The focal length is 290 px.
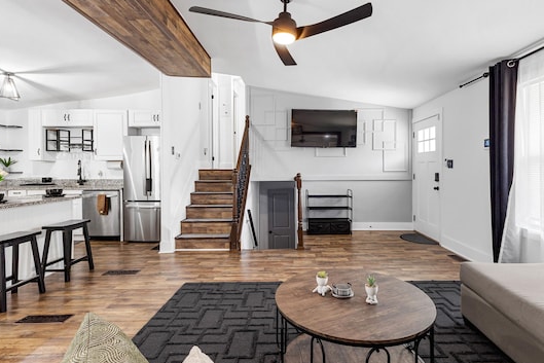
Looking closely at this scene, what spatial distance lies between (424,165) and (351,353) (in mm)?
4471

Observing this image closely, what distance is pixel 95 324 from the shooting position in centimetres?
79

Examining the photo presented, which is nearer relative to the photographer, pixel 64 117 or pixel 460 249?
pixel 460 249

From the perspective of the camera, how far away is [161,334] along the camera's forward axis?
2.33 metres

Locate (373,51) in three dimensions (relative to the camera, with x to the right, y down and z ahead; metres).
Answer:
(1.25, -1.59, 3.47)

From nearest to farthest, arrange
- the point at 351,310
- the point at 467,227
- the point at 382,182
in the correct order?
the point at 351,310 < the point at 467,227 < the point at 382,182

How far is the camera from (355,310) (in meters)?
1.67

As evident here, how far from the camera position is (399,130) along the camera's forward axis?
5987mm

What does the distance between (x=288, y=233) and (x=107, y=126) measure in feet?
13.9

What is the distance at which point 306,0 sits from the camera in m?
2.60

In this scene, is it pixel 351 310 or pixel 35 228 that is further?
pixel 35 228

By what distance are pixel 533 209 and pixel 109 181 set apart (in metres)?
6.73

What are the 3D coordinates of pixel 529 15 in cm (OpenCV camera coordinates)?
(215, -139, 228)

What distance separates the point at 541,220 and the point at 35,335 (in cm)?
452

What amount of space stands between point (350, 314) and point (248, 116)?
470 centimetres

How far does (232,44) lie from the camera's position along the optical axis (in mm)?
3892

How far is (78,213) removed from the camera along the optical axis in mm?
5538

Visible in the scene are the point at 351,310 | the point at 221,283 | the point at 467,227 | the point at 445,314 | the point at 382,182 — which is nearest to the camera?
the point at 351,310

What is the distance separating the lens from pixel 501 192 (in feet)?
10.3

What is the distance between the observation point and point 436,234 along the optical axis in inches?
193

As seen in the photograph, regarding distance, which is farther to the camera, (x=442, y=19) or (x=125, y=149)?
(x=125, y=149)

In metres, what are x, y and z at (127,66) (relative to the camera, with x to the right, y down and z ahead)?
(-2.29, -1.83, 4.74)

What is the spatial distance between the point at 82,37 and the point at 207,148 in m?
3.04
